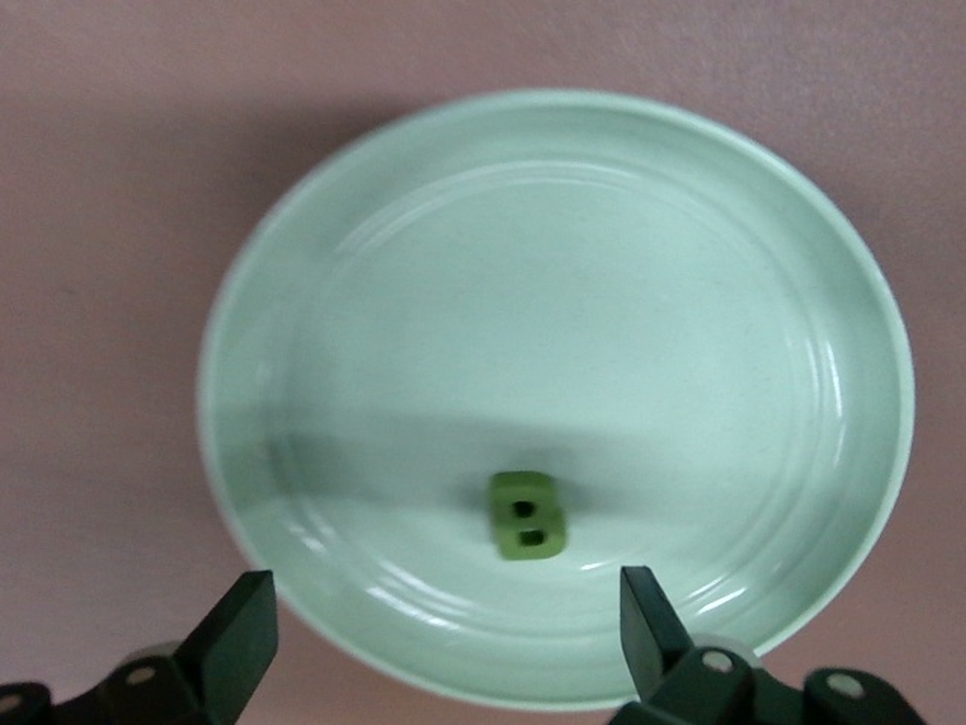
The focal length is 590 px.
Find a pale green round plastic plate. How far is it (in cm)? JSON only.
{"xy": [634, 272], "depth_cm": 16.6}
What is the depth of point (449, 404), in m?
0.186
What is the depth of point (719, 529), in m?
0.193
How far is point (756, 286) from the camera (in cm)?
16.2
